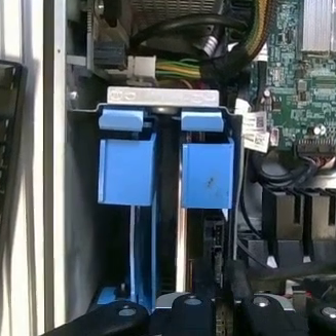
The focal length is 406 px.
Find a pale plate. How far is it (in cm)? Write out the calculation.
Location: (164, 97)
Endpoints: (107, 95), (219, 99)
Size in pixels = √((219 − 107)² + (99 − 95)²) = 112 px
Physical size ≈ 4.5 cm
Depth = focal length × physical size ÷ size in pixels = 406 × 4.5 ÷ 112 = 16.3 cm
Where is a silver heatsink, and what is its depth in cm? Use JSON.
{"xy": [332, 20], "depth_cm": 28.9}
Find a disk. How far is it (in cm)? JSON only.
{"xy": [207, 169], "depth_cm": 16.3}
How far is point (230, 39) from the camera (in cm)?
29.1
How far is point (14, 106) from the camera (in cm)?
29.8
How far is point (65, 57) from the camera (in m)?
0.15
